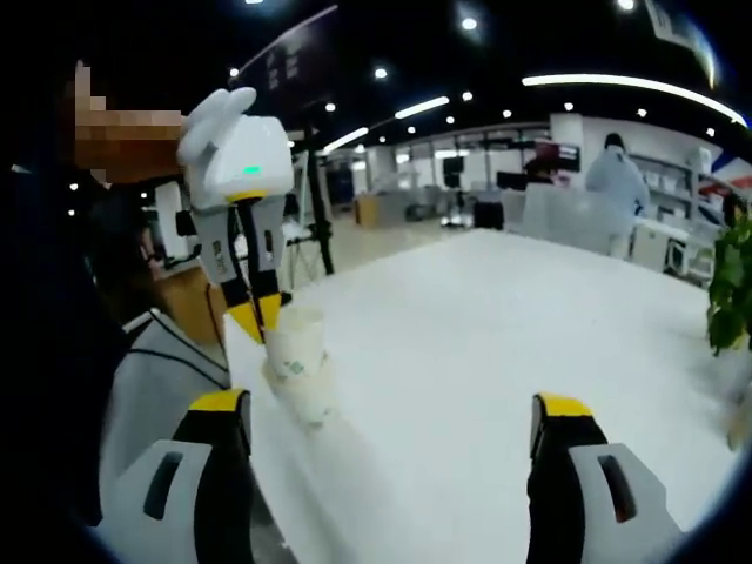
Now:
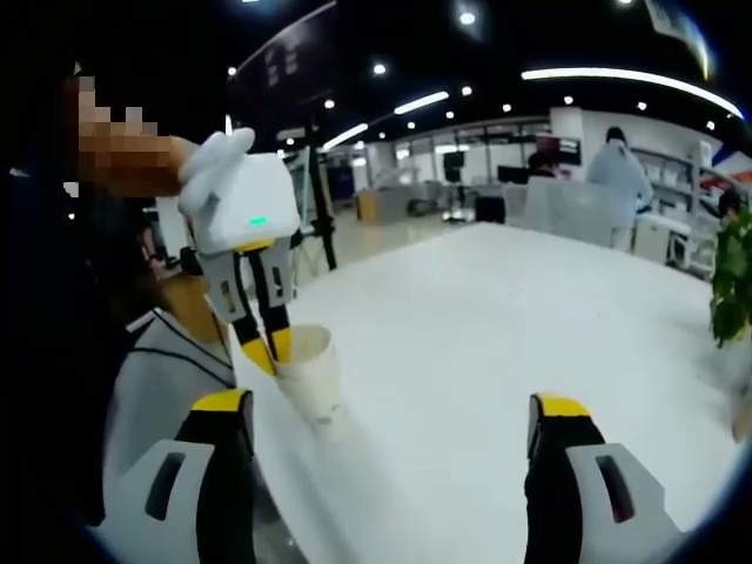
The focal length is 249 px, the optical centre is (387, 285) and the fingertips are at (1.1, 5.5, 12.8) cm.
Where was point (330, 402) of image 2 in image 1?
[323, 406]
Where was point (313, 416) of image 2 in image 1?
[305, 419]
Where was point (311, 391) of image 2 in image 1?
[305, 395]
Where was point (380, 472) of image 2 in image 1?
[372, 477]
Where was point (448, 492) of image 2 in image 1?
[440, 498]
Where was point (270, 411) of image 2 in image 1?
[265, 414]
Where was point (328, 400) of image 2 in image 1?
[321, 403]
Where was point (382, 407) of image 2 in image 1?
[375, 412]
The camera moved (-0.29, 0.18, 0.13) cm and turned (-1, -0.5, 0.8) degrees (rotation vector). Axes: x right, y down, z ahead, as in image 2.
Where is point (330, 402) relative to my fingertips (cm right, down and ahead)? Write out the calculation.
Match in image 1: (323, 406)
Lens distortion: too large to triangulate
Depth ~ 23.1 cm
Right of the camera ~ -5.9 cm
Down from the camera ~ 12.0 cm
Offset = (right, down, depth) - fingertips = (-5.9, 12.0, 23.1) - (1.1, 5.5, 12.8) = (-7.0, 6.5, 10.3) cm
Between the fingers? no
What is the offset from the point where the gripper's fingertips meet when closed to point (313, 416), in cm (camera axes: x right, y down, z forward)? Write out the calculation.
Match in image 1: (305, 419)
Lens distortion: too large to triangulate
Depth ~ 23.1 cm
Right of the camera ~ -8.0 cm
Down from the camera ~ 14.0 cm
Offset = (right, down, depth) - fingertips = (-8.0, 14.0, 23.1) - (1.1, 5.5, 12.8) = (-9.1, 8.5, 10.3) cm
Between the fingers? no
